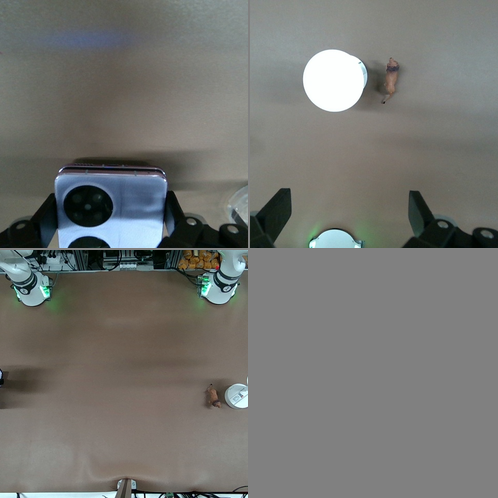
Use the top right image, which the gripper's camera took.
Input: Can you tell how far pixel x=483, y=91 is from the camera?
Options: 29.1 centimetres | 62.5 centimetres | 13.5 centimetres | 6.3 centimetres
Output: 62.5 centimetres
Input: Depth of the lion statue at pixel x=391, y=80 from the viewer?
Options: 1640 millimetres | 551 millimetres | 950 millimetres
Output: 551 millimetres
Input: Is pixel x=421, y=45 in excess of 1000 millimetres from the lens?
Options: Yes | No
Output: No
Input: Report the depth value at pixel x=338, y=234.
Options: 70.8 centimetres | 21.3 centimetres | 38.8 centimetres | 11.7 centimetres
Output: 70.8 centimetres
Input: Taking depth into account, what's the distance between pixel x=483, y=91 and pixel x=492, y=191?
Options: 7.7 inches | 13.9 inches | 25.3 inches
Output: 13.9 inches
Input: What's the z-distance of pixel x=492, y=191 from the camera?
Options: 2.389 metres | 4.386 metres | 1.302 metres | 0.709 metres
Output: 0.709 metres
